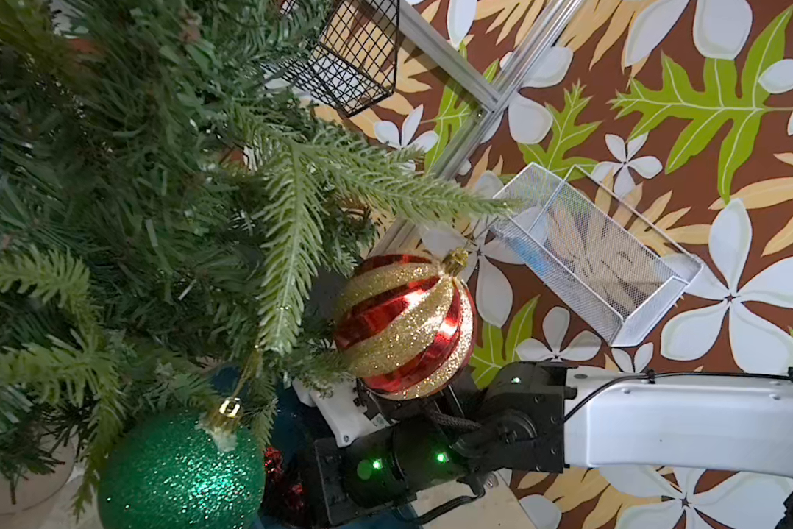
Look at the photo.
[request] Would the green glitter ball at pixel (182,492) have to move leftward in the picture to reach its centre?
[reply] no
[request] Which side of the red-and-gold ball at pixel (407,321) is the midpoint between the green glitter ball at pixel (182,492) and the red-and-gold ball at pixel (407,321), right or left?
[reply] left
